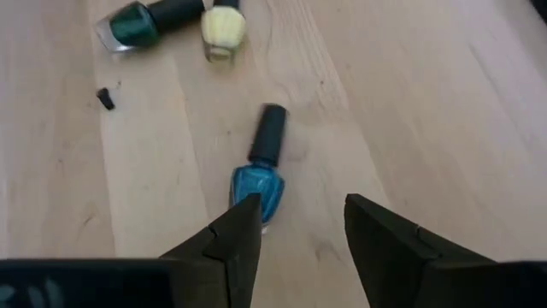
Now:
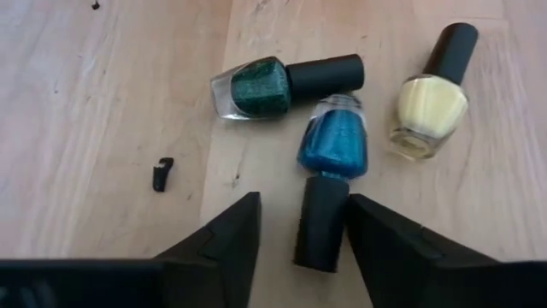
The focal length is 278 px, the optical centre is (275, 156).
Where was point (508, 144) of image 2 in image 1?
[294, 55]
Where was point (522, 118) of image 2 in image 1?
[300, 39]
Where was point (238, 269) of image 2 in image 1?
on the gripper
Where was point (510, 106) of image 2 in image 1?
[292, 35]
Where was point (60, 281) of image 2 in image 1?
on the gripper
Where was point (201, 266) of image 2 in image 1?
on the gripper
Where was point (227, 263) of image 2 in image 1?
on the gripper
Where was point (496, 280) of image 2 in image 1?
on the gripper
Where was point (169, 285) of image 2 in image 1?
on the gripper
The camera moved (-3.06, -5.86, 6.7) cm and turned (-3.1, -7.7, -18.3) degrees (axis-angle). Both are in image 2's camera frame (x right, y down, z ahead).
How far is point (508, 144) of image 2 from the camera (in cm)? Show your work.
In image 1: (294, 55)
Lens distortion: small
Without the rotation = (294, 55) rotated by (3.1, 7.7, 18.3) degrees = (367, 53)
Parallax in x = 367 − 508 = -141 px
Pixels from centre = 367 − 275 = 92 px
Depth = (focal length × move right − pixels from centre × move ahead) / parallax = (278 × (-3.06) − 92 × 6.7) / (-141) = (-850.68 − 616.4) / (-141) = -1467.08 / (-141) = 10.4 cm
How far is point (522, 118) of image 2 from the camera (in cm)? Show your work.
In image 1: (300, 39)
Lens distortion: small
Without the rotation = (300, 39) rotated by (3.1, 7.7, 18.3) degrees = (379, 38)
Parallax in x = 379 − 522 = -143 px
Pixels from centre = 379 − 275 = 104 px
Depth = (focal length × move right − pixels from centre × move ahead) / parallax = (278 × (-3.06) − 104 × 6.7) / (-143) = (-850.68 − 696.8) / (-143) = -1547.48 / (-143) = 10.8 cm
